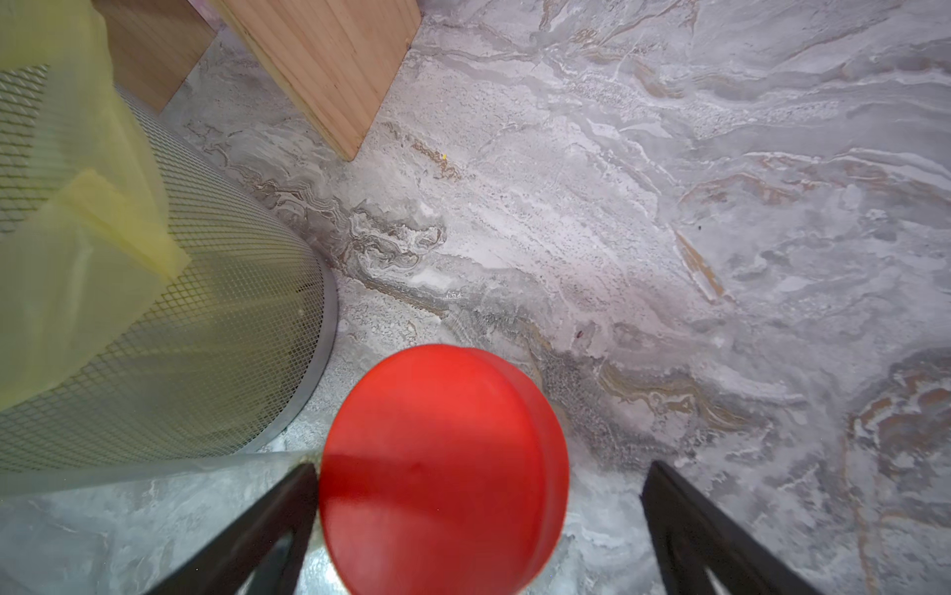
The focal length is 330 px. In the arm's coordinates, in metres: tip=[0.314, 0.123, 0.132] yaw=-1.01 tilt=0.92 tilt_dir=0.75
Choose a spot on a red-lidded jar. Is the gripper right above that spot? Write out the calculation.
Red-lidded jar: at (432, 411)
Going straight down, the gripper lands at: (478, 482)
Error right in the picture ≈ -0.010 m
Error up in the picture ≈ 0.017 m
Picture right, in the arm's axes = (cos(yaw), sin(yaw)) = (cos(-1.01), sin(-1.01)) = (0.532, -0.847)
Picture up, in the arm's axes = (-sin(yaw), cos(yaw)) = (0.847, 0.532)
Move = error right * picture right + error up * picture up = -0.010 * (0.532, -0.847) + 0.017 * (0.847, 0.532) = (0.009, 0.018) m
New position = tip + move = (0.314, 0.123) + (0.009, 0.018) = (0.323, 0.141) m
Length of the move = sqrt(0.009^2 + 0.018^2) = 0.02012 m
Lined up (within 0.02 m)? 0.02012 >= 0.02, so no
